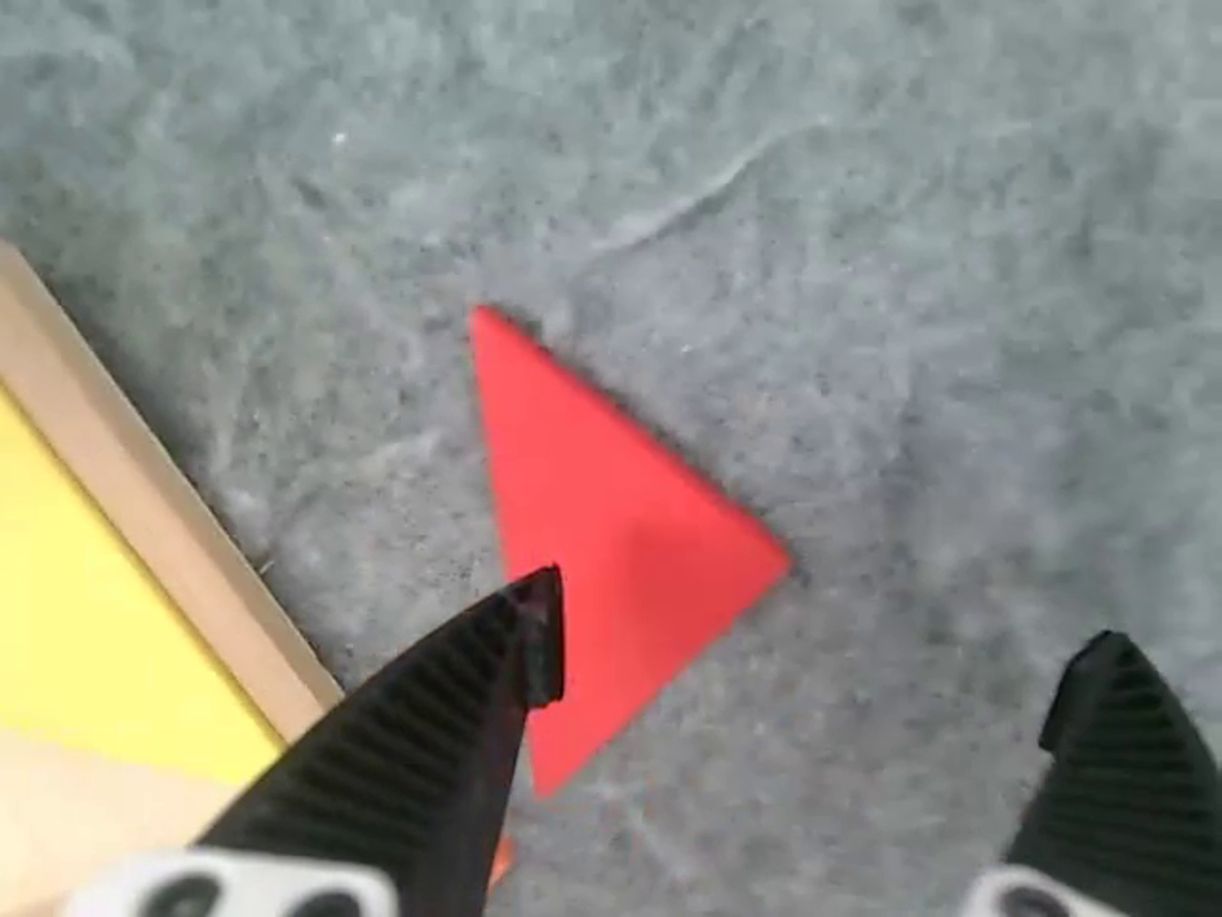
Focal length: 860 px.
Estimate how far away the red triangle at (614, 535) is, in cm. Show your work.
Real span: about 4.5 cm
Endpoints: (503, 551), (749, 516)
Apparent span = sqrt((749 - 503)^2 + (551 - 516)^2) = 248 px
Depth = focal length * real span / apparent span = 860 * 4.5 / 248 = 15.6 cm
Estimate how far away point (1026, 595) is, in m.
0.17
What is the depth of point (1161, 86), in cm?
13.6
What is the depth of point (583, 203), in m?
0.14
